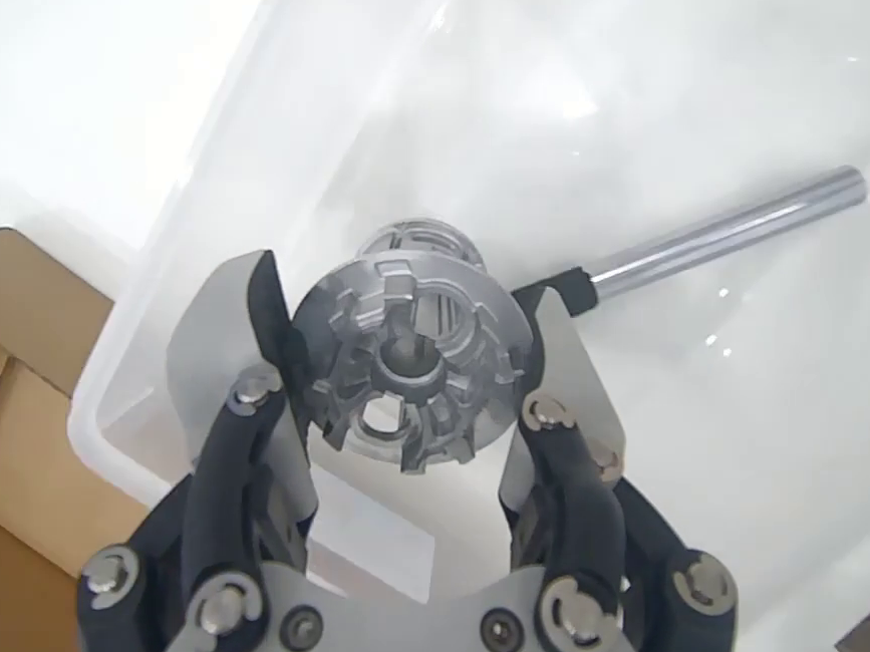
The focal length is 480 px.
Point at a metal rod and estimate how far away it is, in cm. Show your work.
Pixel: (734, 224)
Opposite edges: (593, 284), (865, 180)
Size in pixels = √((865 − 593)² + (284 − 180)²) = 291 px
Actual size ≈ 10.5 cm
Depth = focal length × actual size ÷ size in pixels = 480 × 10.5 ÷ 291 = 17.3 cm
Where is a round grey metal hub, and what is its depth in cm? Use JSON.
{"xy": [412, 366], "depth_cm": 11.9}
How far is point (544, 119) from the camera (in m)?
0.185
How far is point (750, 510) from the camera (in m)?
0.223
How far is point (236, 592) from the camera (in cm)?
6.2
